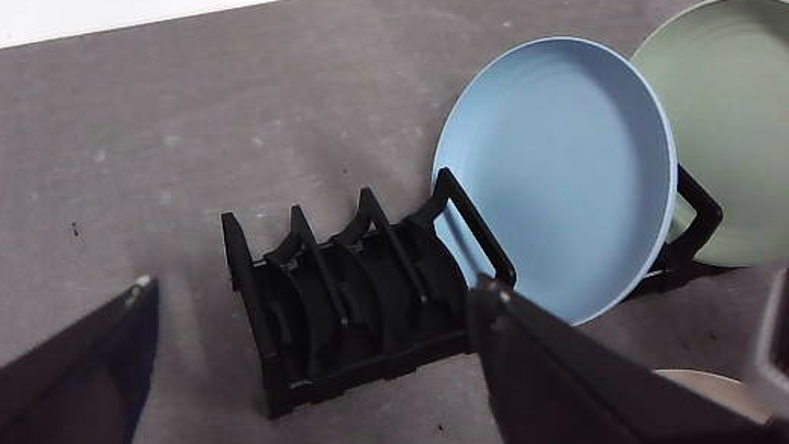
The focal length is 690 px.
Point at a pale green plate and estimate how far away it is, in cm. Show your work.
Position in the image: (729, 114)
Edge pixels: (710, 0), (710, 262)
Span in pixels = 262 - 0 = 262 px
Physical span ≈ 20.1 cm
Depth = focal length · physical span / span in pixels = 690 · 20.1 / 262 = 52.9 cm
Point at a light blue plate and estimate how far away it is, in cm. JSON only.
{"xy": [562, 176], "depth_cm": 49.1}
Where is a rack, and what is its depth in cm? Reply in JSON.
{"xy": [335, 303], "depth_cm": 44.1}
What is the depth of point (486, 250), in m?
0.481
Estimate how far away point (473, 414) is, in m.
0.467
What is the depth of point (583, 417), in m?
0.090
